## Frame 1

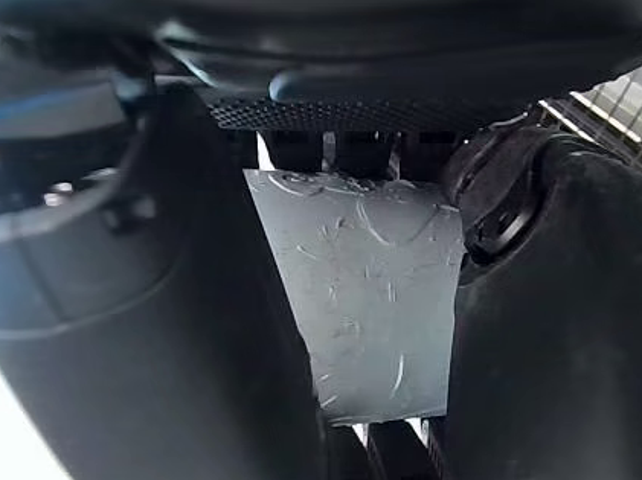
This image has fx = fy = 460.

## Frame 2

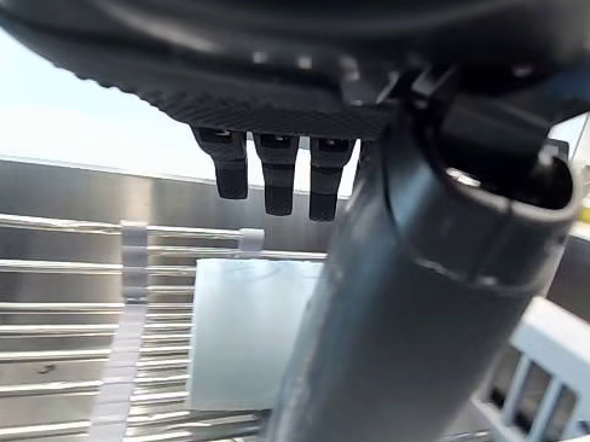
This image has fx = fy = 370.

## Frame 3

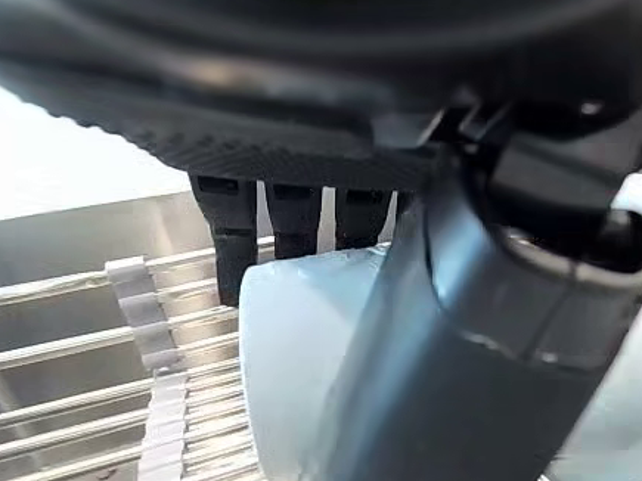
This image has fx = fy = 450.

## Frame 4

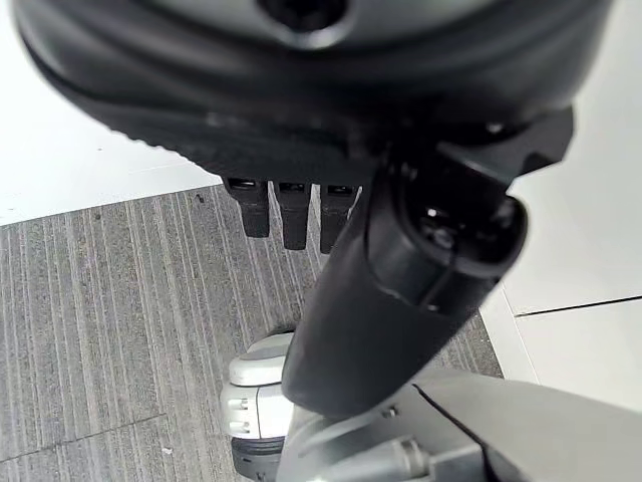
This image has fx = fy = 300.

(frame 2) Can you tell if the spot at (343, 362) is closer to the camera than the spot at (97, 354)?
yes
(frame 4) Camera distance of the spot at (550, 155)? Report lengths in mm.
56
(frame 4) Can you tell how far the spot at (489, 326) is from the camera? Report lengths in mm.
670
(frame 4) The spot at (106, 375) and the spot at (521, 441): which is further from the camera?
spot at (106, 375)
